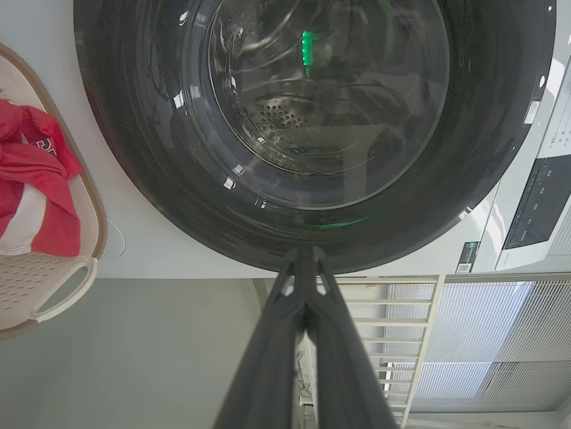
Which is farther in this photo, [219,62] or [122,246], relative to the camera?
[122,246]

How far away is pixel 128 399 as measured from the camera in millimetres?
684

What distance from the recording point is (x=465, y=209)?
34.6 centimetres

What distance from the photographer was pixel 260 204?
1.349 feet

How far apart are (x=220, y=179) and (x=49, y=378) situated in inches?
17.81

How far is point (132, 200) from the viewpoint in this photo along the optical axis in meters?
0.453

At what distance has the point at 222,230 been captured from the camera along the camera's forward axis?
415 millimetres

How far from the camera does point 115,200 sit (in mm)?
458

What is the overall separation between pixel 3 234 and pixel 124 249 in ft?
0.618

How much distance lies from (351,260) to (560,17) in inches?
13.88

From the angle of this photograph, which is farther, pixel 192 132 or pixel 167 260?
pixel 167 260

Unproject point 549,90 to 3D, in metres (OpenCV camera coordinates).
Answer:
(0.295, -0.139, 0.300)

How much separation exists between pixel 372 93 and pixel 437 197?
0.149 metres

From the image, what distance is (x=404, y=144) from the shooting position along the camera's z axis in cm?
35.2

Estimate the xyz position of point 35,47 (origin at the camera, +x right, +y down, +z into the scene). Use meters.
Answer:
(-0.293, -0.195, 0.344)

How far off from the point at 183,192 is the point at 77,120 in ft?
0.553

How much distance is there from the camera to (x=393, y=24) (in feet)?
0.970

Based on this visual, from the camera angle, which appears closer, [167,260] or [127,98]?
[127,98]

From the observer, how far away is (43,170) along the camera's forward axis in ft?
1.100

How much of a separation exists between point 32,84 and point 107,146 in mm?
105

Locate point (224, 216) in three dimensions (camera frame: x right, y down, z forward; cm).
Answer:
(-8.1, 0.2, 40.8)
